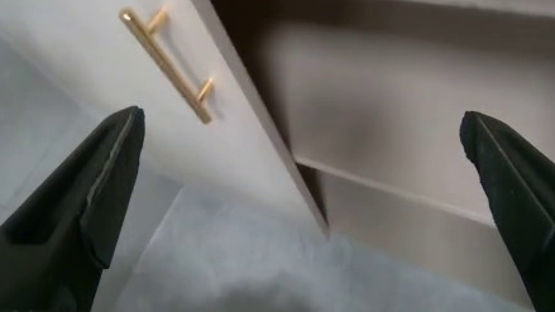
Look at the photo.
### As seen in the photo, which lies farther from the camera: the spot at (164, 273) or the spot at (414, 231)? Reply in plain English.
I think the spot at (164, 273).

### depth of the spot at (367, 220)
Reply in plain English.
Maybe 751 mm.

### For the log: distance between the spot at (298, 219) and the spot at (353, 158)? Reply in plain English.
approx 244 mm

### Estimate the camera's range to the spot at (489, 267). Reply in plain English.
Roughly 661 mm from the viewpoint.

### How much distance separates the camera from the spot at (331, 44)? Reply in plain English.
That's 611 mm.

